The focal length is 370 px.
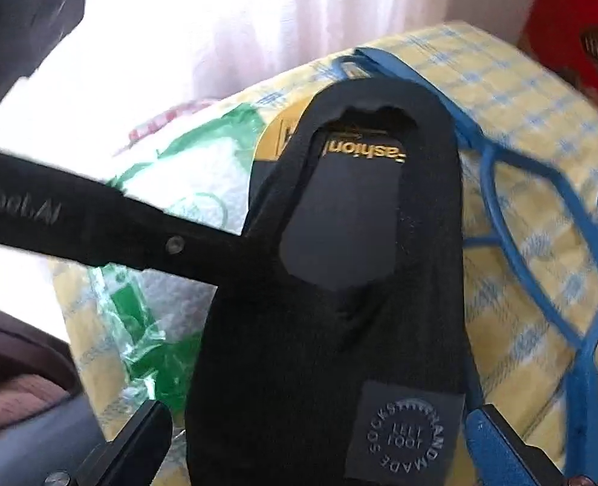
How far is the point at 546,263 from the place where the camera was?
158 millimetres

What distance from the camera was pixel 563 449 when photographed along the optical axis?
110 mm

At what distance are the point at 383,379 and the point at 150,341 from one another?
0.301 ft

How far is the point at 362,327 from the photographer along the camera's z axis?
0.118 meters

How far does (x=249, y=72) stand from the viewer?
1.449 ft

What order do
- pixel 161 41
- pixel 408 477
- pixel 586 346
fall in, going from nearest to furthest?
pixel 408 477, pixel 586 346, pixel 161 41

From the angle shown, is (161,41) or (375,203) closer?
(375,203)

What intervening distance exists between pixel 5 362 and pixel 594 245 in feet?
1.803

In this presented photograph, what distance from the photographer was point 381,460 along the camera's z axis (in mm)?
96

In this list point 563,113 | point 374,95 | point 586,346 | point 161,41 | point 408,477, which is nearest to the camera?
point 408,477

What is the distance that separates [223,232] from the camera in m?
0.115

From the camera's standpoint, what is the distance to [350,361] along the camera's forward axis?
112 mm

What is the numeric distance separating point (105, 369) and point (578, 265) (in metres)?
0.235

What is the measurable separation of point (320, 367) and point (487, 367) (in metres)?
0.073

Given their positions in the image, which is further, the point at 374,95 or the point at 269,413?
the point at 374,95

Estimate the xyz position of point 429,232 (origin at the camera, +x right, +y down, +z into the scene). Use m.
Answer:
(0.047, -0.005, 0.129)

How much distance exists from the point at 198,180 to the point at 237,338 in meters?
0.085

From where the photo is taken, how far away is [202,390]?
0.115 metres

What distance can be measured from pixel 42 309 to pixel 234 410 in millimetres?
555

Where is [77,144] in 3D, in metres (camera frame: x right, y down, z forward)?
(-0.278, -0.133, 0.403)

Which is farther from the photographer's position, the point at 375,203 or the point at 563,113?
the point at 563,113

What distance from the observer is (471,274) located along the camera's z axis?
154 millimetres

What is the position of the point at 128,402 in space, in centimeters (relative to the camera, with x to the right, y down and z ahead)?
(-7.0, 6.1, 12.9)
